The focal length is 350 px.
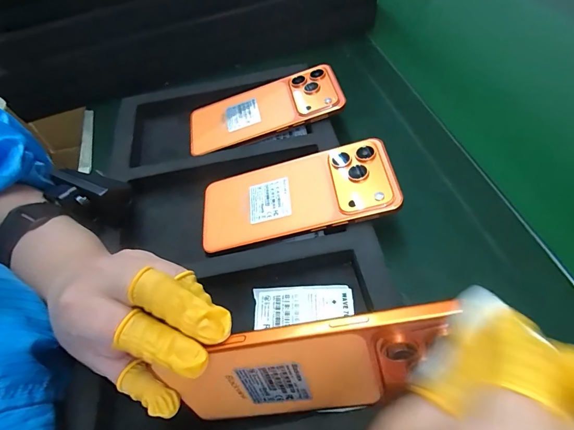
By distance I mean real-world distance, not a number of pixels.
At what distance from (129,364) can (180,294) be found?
0.065 m

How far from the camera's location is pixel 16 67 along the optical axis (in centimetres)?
40.3

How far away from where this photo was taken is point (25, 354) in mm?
192

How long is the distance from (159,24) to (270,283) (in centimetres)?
35.1

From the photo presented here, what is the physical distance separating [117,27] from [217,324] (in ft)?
1.332

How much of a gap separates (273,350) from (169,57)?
411 mm

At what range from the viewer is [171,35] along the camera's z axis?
0.430 metres

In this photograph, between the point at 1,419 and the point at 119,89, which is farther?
the point at 119,89

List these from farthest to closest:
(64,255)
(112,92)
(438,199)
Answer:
(112,92), (438,199), (64,255)

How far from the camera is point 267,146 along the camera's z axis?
0.336m

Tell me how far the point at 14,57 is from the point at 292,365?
464 mm

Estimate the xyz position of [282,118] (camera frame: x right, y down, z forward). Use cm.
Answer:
(-0.4, -9.7, 34.9)

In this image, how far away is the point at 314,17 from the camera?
0.445 m

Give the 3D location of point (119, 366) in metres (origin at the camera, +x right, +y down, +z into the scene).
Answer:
(-0.094, 0.085, 0.194)

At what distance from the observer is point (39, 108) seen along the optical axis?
1.417 feet

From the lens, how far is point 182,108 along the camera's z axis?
0.402 metres

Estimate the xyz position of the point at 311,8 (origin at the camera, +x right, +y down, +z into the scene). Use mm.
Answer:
(31, -262, 439)

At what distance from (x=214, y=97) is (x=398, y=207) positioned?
0.821 feet

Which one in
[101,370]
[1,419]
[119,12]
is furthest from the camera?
[119,12]

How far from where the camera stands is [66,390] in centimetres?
21.7

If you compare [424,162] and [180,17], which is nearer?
[424,162]

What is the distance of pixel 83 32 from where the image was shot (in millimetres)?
407

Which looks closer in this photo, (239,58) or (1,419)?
(1,419)
